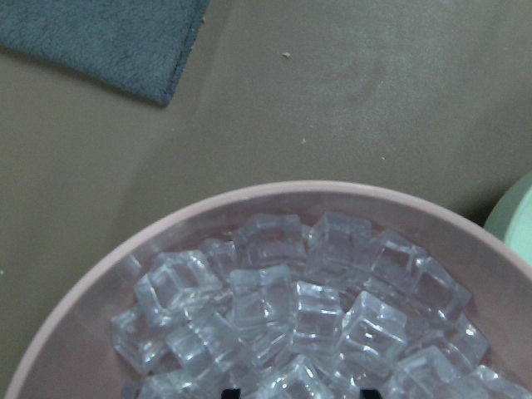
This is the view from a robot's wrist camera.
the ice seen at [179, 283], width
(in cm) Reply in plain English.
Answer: I'd estimate 3.0 cm.
